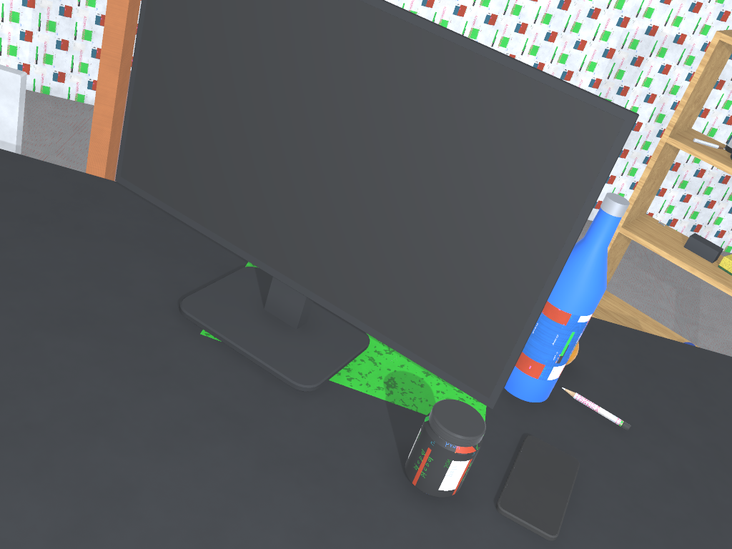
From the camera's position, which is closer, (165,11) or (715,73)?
(165,11)

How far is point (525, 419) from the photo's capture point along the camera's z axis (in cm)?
107.1

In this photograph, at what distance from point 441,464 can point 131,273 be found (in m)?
0.495

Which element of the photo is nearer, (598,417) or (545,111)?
(545,111)

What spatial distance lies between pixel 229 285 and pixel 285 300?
9.6 centimetres

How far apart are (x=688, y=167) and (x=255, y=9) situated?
3702 mm

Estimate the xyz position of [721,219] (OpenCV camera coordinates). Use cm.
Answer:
(191.2, -29.8, 435.6)

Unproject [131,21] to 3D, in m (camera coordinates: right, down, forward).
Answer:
(-0.647, -0.700, 2.239)

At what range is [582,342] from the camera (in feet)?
4.209

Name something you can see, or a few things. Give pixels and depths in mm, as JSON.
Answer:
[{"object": "pencil", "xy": [598, 409], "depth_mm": 1127}, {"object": "bottle", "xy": [567, 307], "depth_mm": 1027}]

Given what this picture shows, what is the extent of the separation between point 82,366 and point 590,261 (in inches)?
24.34

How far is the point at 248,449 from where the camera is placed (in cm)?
88.1

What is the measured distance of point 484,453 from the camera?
0.989m

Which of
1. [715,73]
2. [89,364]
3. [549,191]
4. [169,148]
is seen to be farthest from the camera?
[715,73]

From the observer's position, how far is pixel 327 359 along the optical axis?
103.8 cm

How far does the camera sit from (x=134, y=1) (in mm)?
2213

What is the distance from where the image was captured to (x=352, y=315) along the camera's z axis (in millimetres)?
1005

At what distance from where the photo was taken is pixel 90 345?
3.104 feet
